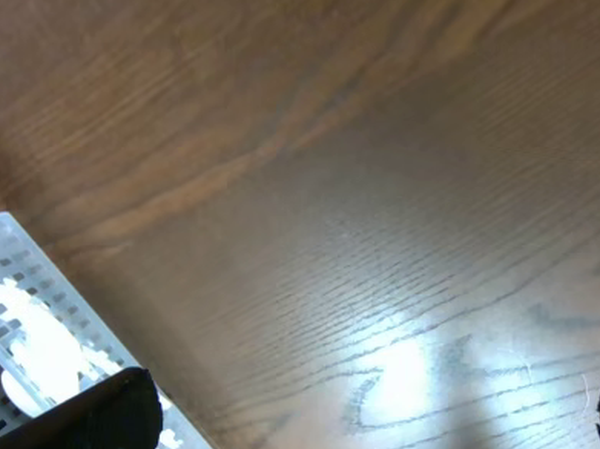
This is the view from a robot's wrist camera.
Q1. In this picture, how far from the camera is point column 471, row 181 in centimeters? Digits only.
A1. 32.4

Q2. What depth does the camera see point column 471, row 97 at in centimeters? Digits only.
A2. 31.0

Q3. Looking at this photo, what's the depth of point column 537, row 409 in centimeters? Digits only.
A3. 35.9

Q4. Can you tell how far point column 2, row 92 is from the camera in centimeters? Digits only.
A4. 38.7

